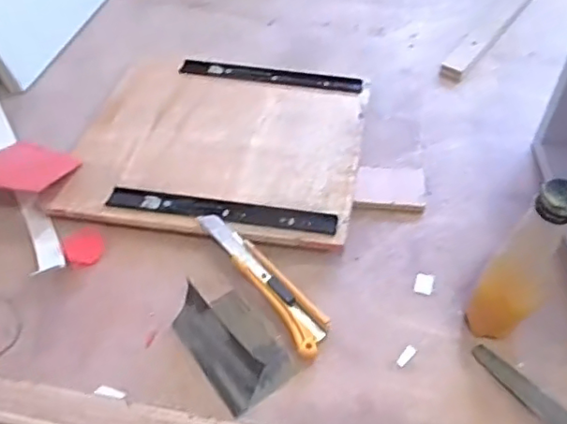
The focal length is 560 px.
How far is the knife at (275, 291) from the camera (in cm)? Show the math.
Edges: (210, 214), (317, 352)
Physical size across the view ≈ 17.0 cm
Size in pixels = √((317 - 210)² + (352 - 214)²) = 175 px
Depth = focal length · physical size / size in pixels = 560 · 17.0 / 175 = 54.4 cm
